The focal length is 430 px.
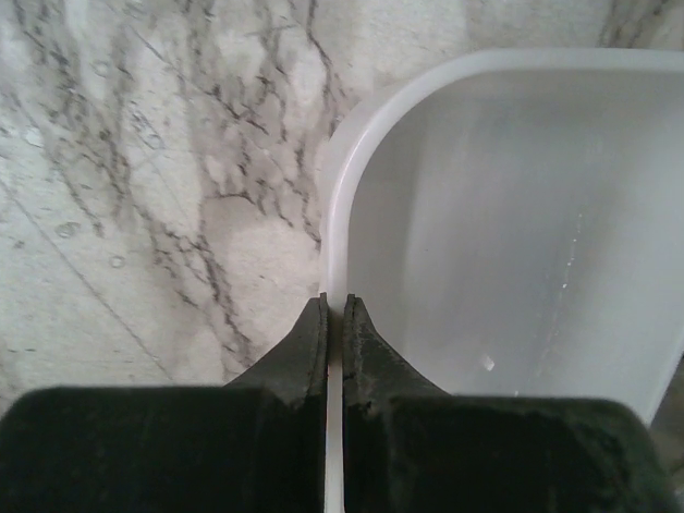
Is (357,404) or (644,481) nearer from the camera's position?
(644,481)

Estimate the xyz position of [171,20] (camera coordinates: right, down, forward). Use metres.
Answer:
(-0.059, -0.082, 0.148)

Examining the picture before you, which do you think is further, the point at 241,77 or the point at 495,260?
the point at 495,260

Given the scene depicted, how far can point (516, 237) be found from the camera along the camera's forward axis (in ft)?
0.720

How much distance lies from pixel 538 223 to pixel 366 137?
5.45 inches

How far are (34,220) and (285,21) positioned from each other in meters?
0.122

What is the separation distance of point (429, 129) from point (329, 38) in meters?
0.055

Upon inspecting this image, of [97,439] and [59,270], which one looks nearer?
[97,439]

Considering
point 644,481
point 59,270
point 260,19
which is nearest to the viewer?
point 644,481

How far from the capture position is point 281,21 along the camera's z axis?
0.156m

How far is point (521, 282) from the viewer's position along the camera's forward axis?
0.763 feet

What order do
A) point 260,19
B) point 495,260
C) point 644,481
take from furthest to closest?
point 495,260
point 260,19
point 644,481

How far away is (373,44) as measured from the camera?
0.167 meters

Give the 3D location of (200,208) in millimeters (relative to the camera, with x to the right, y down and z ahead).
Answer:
(-59, -20, 178)

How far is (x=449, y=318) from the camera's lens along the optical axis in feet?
0.763

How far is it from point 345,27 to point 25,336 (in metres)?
0.185

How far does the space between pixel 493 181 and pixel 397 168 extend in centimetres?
5.2

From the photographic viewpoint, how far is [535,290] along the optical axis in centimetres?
23.6

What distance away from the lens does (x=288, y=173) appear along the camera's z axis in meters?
0.181

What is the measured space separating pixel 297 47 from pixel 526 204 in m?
0.132

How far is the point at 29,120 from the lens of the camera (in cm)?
15.0

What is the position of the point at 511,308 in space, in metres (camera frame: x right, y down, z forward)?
(0.095, 0.029, 0.239)

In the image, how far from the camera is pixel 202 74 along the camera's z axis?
0.157 metres
